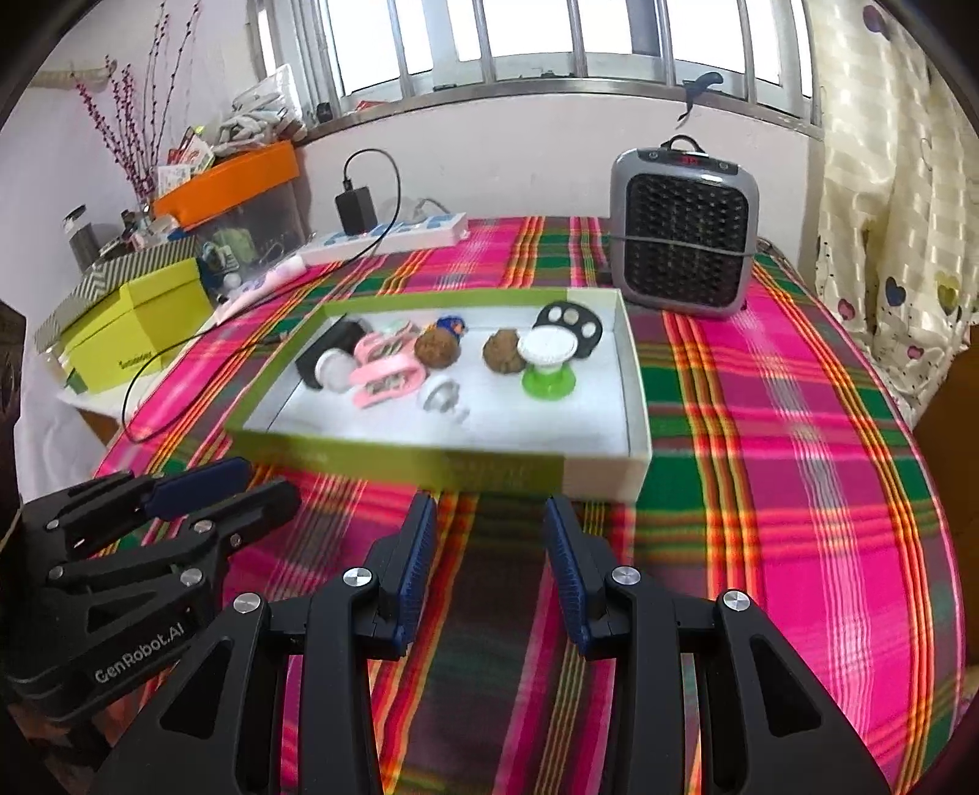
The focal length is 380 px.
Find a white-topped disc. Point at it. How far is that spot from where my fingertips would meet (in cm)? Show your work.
Where the fingertips would meet: at (490, 513), depth ≈ 12.9 cm
White-topped disc: at (545, 346), depth ≈ 20.8 cm
Forward = object depth - fingertip depth = 20.8 - 12.9 = 7.9 cm
Right of the fingertips ≈ 3.2 cm
Down from the fingertips ≈ -7.2 cm
Total distance = sqrt(forward^2 + right^2 + down^2) = sqrt(7.9^2 + 3.2^2 + (-7.2)^2) = 11.2 cm
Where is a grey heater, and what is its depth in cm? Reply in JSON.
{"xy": [684, 211], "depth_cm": 21.2}
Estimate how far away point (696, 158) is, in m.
0.192
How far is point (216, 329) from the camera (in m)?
0.387
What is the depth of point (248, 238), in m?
0.481
